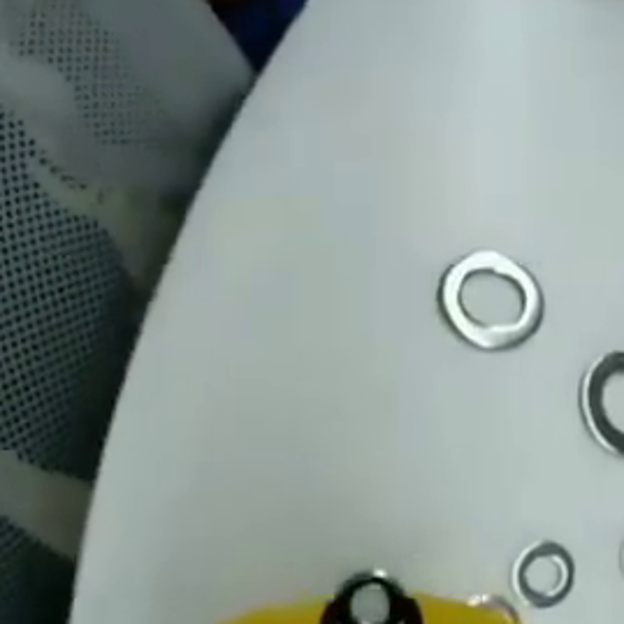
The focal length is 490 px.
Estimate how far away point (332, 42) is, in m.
0.217
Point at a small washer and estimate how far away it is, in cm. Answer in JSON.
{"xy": [506, 335], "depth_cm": 15.1}
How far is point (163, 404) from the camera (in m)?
0.147
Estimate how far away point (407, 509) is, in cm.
13.3
